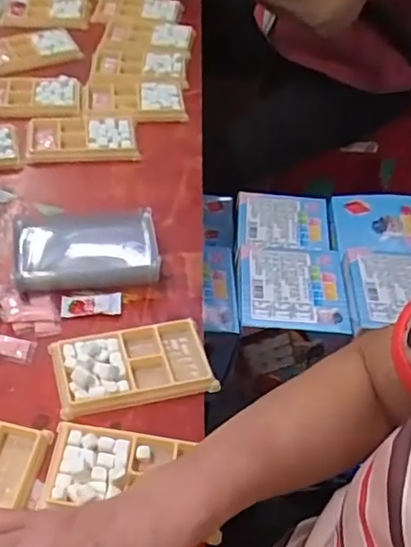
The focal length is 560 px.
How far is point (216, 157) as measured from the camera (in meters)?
1.252

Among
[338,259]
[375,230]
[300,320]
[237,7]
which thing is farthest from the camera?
[237,7]

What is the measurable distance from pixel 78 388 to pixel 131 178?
0.992ft

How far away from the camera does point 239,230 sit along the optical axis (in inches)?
32.45

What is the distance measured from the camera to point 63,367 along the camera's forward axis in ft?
1.548

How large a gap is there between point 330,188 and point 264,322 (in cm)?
97.2

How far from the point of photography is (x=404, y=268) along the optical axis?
30.15 inches

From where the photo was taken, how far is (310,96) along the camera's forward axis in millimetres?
1119

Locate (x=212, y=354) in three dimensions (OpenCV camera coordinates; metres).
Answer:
(0.008, 0.104, 0.699)

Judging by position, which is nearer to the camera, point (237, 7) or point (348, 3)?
point (348, 3)

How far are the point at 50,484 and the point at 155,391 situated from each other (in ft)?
0.392

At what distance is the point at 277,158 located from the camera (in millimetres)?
1271

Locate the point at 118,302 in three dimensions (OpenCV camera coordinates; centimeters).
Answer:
(-8.5, 2.9, 53.8)

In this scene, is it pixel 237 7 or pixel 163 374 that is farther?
pixel 237 7

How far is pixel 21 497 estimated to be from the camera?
394mm

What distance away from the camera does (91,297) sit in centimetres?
53.4

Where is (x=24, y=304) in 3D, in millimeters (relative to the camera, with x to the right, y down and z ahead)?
(-173, 30, 519)

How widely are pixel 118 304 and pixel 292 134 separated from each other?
763mm

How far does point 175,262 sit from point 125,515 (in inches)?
13.04

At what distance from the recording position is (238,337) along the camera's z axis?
67.5 centimetres

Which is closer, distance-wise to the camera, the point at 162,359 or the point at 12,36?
the point at 162,359

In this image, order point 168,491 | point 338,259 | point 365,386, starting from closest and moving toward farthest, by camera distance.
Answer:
point 168,491
point 365,386
point 338,259

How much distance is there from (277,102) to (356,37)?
0.652 feet
